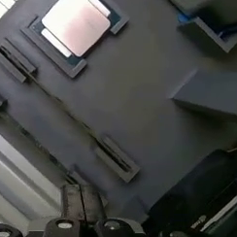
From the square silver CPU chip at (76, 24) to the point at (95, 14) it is 0.7 inches.
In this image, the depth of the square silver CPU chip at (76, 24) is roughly 11.3 inches.
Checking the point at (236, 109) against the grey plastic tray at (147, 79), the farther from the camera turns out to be the grey plastic tray at (147, 79).
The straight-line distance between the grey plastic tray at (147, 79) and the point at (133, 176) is 3.0 inches.
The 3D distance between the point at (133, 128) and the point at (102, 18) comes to 3.6 inches.
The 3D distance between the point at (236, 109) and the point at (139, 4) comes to 5.4 inches.
